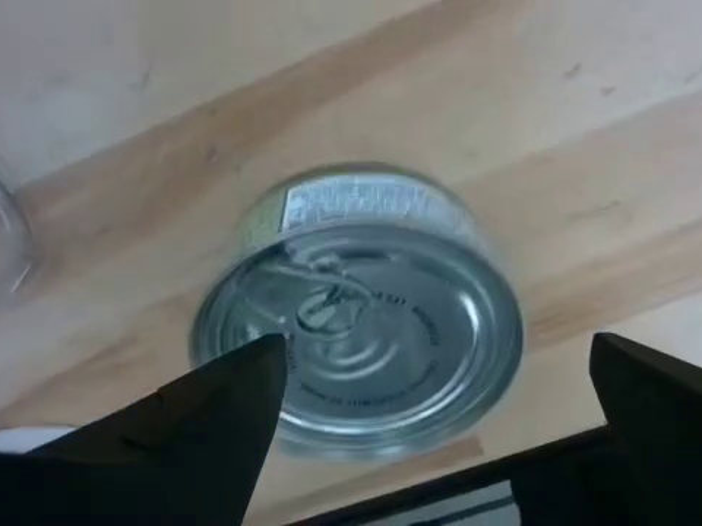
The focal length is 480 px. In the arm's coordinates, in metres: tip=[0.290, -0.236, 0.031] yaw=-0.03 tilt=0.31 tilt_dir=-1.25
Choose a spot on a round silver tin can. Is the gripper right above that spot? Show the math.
Round silver tin can: pixel (359, 309)
Where the gripper would land: (431, 306)
Gap right in the image ≈ -0.018 m
Gap up in the image ≈ 0.000 m
Image right, in the arm's axes = (cos(yaw), sin(yaw)) = (cos(-0.03), sin(-0.03)) = (1.000, -0.030)
Image up, in the arm's axes = (-sin(yaw), cos(yaw)) = (0.030, 1.000)
Move = gap right * image right + gap up * image up = -0.018 * (1.000, -0.030) + 0.000 * (0.030, 1.000) = (-0.018, 0.001) m
New position = tip + move = (0.290, -0.236) + (-0.018, 0.001) = (0.272, -0.235) m
Length of the move = sqrt((-0.018)^2 + 0.001^2) = 0.018 m
Lined up (within 0.02 m)? 0.018 < 0.02, so yes
